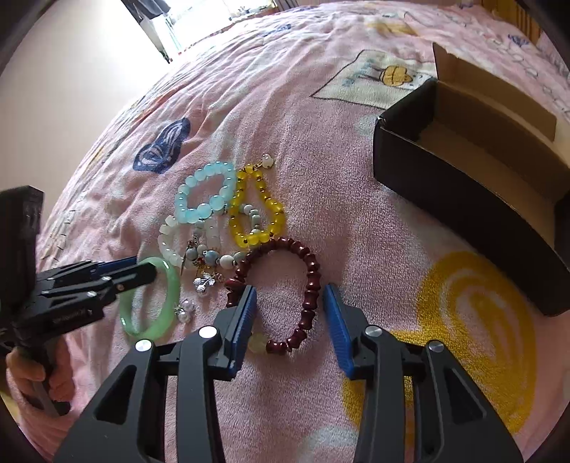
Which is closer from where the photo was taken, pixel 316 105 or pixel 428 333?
pixel 428 333

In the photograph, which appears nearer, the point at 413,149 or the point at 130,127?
the point at 413,149

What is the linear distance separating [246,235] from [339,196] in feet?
0.220

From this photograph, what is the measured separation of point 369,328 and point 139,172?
0.317 meters

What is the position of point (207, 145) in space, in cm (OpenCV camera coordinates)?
(-8.6, -9.7, 21.3)

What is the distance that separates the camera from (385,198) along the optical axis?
11.4 centimetres

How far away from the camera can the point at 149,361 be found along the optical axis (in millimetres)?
51

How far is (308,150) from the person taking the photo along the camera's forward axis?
150mm

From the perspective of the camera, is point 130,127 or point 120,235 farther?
point 130,127

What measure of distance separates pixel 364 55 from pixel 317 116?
176mm

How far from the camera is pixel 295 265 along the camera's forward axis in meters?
0.125

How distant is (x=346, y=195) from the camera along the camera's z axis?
12.6 centimetres

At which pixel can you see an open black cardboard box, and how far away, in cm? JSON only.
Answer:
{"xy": [445, 185], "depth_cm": 7.7}

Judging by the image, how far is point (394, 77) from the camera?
17.6 centimetres

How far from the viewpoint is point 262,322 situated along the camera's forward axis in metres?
0.116

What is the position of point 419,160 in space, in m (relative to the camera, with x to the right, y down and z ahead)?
(0.059, -0.033, 0.081)

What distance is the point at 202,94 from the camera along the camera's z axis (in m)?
0.293

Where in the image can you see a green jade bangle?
(167,303)

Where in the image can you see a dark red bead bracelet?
(310, 281)

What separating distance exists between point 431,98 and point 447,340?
0.525 ft
